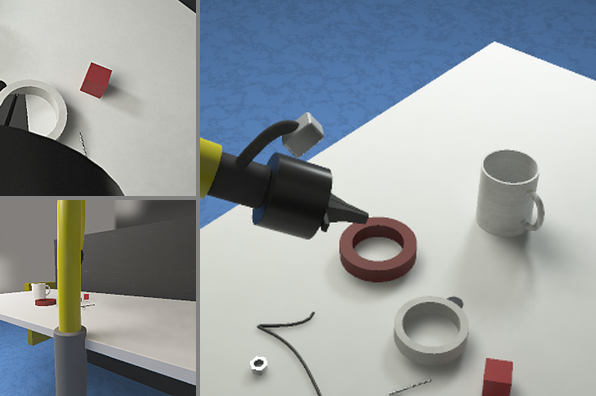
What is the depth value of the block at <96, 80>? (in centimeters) 35.9 centimetres
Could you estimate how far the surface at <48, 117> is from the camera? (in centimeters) 34.7 centimetres
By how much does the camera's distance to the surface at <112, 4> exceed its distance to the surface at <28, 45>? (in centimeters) 10.8 centimetres
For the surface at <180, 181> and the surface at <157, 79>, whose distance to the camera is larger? the surface at <157, 79>
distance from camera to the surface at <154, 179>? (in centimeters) 35.2 centimetres
